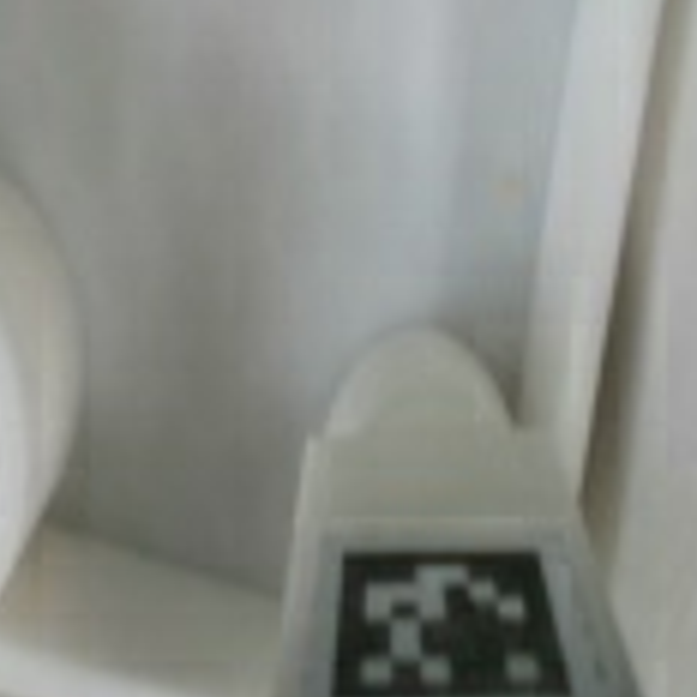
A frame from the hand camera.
Q1. How far is pixel (399, 393) from me, looking through this camera? Roughly is fine.
A1. around 137 millimetres

Q2. Is pixel (363, 33) nearer than 64 millimetres to the camera or not?
A2. no

Q3. Give the depth of pixel (51, 627) relative to the camera. Roughly is fine.
A3. around 131 millimetres

